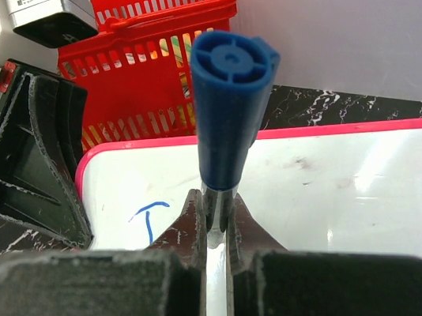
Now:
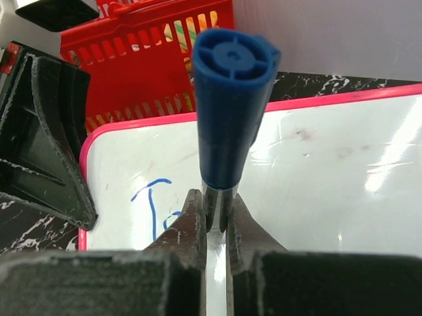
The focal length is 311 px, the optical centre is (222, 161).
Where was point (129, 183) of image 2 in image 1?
[126, 205]
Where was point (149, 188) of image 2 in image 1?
[147, 211]
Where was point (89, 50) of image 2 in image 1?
[84, 61]
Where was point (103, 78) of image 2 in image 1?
[97, 90]
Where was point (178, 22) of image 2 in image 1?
[175, 37]
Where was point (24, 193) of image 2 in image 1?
[17, 212]
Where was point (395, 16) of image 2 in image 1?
[385, 37]
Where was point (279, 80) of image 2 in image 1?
[272, 93]
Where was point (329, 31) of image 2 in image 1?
[322, 48]
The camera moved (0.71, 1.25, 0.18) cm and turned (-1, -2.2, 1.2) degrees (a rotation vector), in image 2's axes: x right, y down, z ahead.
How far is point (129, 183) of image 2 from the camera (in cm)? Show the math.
Same point in image 1: (126, 205)
Lens distortion: small
Corrected for the turn = (126, 205) rotated by (1, 2.2, -1.2) degrees = (140, 201)
Shift in y = 201 − 183 = 18 px
Pixels from centre = 201 − 161 = 40 px
Depth = (focal length × move down − pixels from centre × move ahead) / shift = (311 × 1.25 − 40 × 0.18) / 18 = (388.75 − 7.2) / 18 = 381.55 / 18 = 21.2 cm
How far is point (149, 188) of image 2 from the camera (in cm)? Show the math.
Same point in image 1: (147, 211)
Lens distortion: small
Corrected for the turn = (147, 211) rotated by (1, 2.2, -1.2) degrees = (161, 206)
Shift in y = 206 − 188 = 18 px
Pixels from centre = 206 − 161 = 45 px
Depth = (focal length × move down − pixels from centre × move ahead) / shift = (311 × 1.25 − 45 × 0.18) / 18 = (388.75 − 8.1) / 18 = 380.65 / 18 = 21.1 cm
